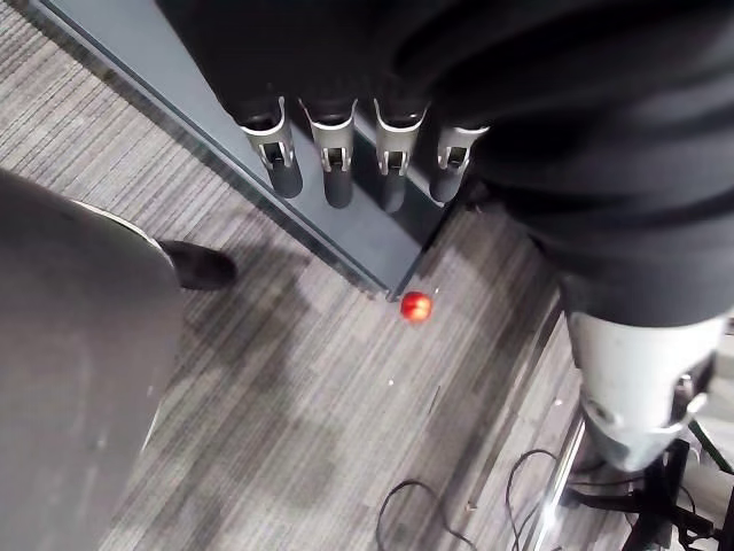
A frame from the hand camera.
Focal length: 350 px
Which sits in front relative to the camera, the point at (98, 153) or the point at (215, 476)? The point at (98, 153).
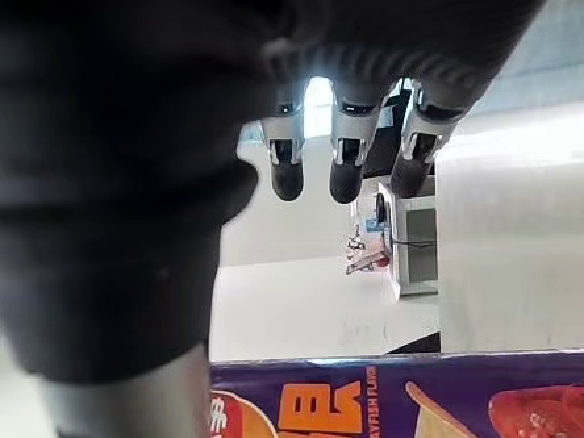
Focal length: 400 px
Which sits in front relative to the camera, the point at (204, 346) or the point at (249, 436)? The point at (204, 346).
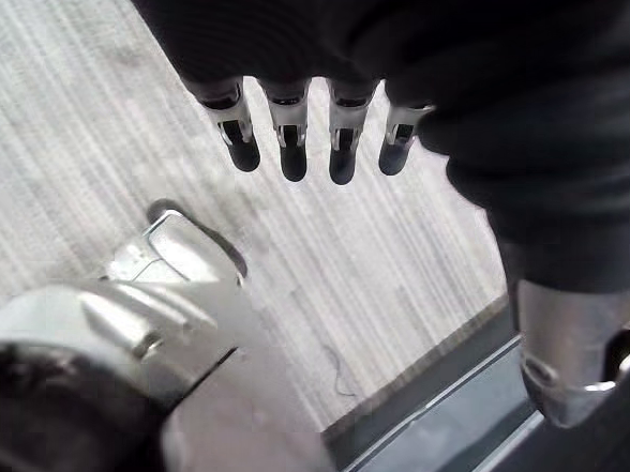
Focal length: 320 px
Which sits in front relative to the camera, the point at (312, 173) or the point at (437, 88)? The point at (437, 88).
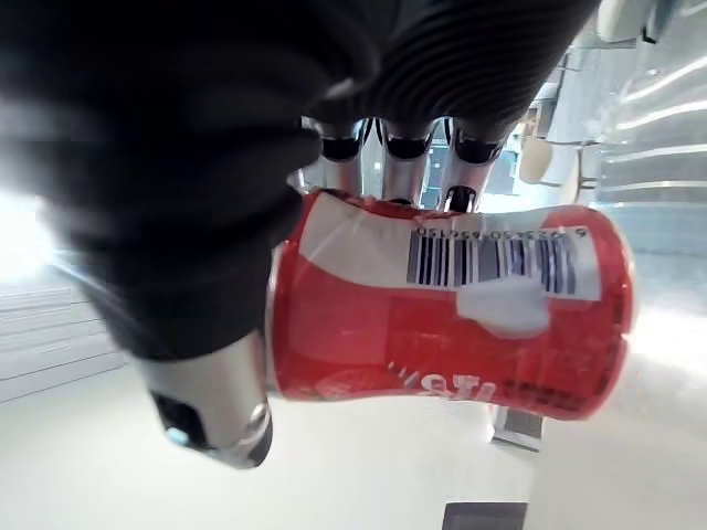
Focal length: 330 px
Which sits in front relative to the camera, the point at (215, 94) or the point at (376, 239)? The point at (215, 94).
